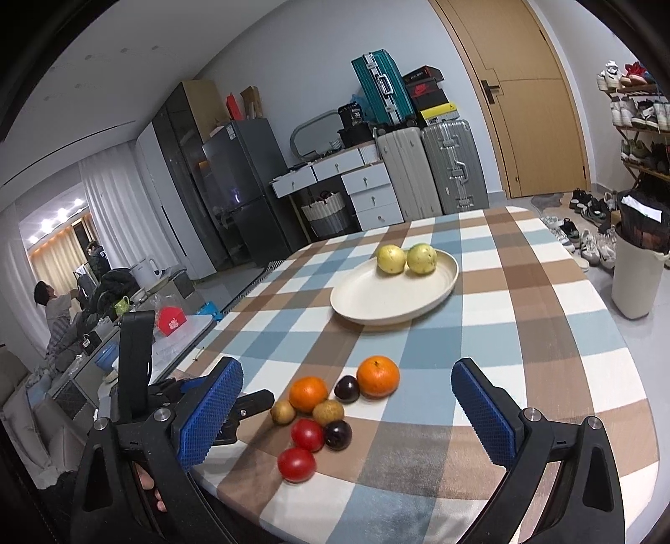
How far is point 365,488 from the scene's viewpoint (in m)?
0.156

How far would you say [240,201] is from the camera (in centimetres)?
227.3

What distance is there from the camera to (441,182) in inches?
62.77

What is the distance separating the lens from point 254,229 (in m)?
2.416

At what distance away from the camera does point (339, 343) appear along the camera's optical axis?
0.336 metres

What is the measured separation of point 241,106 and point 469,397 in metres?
3.159

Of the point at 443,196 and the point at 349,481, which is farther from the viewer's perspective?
the point at 443,196

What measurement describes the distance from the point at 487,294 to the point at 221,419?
0.327 meters

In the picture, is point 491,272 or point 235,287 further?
point 235,287

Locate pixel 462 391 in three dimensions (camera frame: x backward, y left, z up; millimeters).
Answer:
(-97, -49, -43)

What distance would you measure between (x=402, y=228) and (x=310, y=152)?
2.043 meters

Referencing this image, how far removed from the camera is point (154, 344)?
88.0cm

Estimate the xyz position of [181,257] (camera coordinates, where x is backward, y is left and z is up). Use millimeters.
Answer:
(-3247, 2479, 480)

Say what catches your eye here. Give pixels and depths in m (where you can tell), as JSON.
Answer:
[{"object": "white bin", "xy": [637, 276]}, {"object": "person", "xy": [52, 306]}, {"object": "cream plate", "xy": [377, 301], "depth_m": 0.386}]

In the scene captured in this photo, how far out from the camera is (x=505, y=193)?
1876 mm

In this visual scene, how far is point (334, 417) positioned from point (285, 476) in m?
0.071

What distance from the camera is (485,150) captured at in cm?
173.4

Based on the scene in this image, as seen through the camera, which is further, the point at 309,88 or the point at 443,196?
the point at 309,88
